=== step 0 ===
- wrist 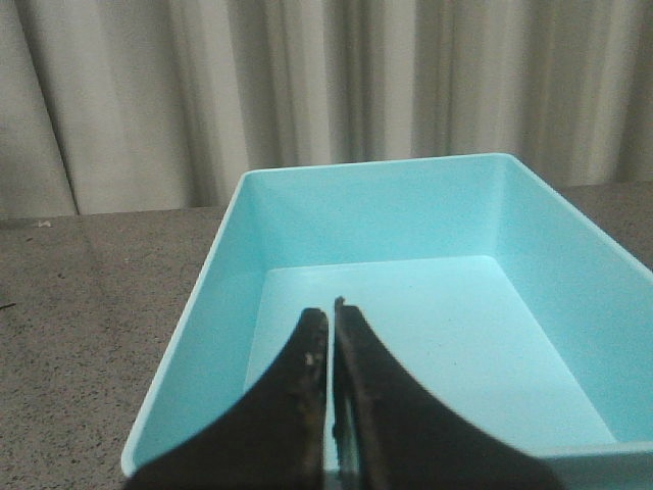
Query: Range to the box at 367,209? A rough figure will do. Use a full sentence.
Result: The estimated depth of the box at 367,209 from the camera is 0.45m.
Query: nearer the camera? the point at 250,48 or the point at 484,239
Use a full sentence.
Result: Comparing how far the point at 250,48 and the point at 484,239 are from the camera, the nearer is the point at 484,239.
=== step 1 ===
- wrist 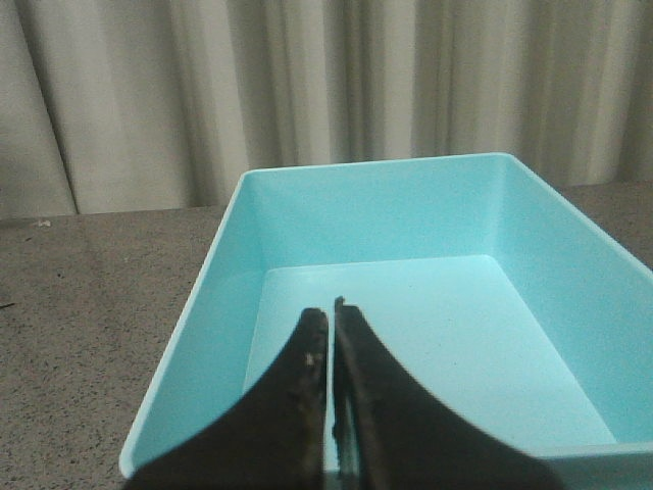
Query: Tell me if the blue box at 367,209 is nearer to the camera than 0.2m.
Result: Nope.
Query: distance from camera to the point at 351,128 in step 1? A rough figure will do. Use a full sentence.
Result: The point at 351,128 in step 1 is at a depth of 0.63m.
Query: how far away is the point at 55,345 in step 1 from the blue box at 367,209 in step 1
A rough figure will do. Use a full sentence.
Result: The distance of the blue box at 367,209 in step 1 from the point at 55,345 in step 1 is about 0.28m.
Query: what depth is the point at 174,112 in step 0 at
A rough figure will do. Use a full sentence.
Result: The photo places the point at 174,112 in step 0 at a depth of 0.61m.
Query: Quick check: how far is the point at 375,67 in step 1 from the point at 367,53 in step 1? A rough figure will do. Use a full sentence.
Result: distance from the point at 375,67 in step 1 to the point at 367,53 in step 1 is roughly 0.02m
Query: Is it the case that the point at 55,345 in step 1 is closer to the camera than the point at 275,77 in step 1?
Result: Yep.
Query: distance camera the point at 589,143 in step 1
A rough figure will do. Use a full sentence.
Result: From the lens, the point at 589,143 in step 1 is about 0.64m away.
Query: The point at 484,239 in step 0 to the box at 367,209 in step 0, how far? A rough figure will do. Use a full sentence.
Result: Measured in 3D, the distance from the point at 484,239 in step 0 to the box at 367,209 in step 0 is 0.11m.
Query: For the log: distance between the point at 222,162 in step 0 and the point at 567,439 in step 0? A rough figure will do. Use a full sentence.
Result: The direct distance between the point at 222,162 in step 0 and the point at 567,439 in step 0 works out to 0.48m.
